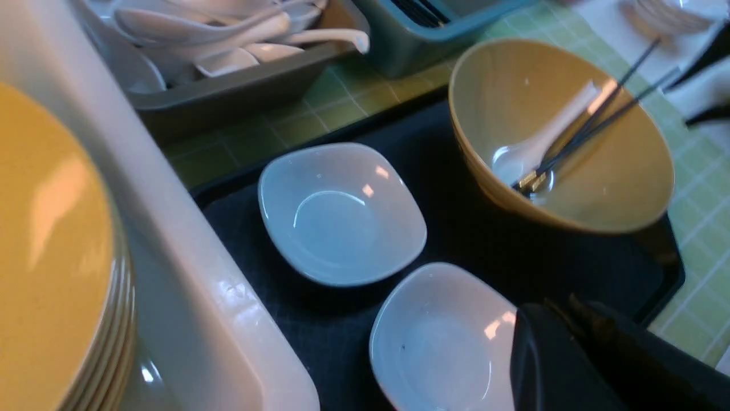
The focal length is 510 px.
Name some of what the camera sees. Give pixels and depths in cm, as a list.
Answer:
- white tub (189, 285): 23.4 cm

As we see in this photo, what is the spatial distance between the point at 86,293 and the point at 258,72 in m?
0.221

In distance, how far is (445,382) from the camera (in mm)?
377

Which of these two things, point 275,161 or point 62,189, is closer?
point 62,189

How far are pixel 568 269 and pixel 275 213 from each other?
0.271 meters

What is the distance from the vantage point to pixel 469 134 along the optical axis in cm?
48.7

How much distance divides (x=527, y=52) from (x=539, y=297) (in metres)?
0.236

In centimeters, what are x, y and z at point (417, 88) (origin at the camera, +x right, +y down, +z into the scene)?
(5.4, -13.4, 55.9)

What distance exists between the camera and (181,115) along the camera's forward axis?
0.388 metres

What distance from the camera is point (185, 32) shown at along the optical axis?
1.295 feet

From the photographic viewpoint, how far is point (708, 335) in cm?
47.7

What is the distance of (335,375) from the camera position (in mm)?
361

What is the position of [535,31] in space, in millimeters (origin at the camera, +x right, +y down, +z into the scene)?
(224, -242, 691)

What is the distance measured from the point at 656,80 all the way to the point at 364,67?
0.420m

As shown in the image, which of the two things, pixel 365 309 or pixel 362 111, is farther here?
pixel 362 111

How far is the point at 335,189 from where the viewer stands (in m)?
0.441

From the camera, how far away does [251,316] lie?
22.8 centimetres

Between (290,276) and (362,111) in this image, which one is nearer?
(290,276)
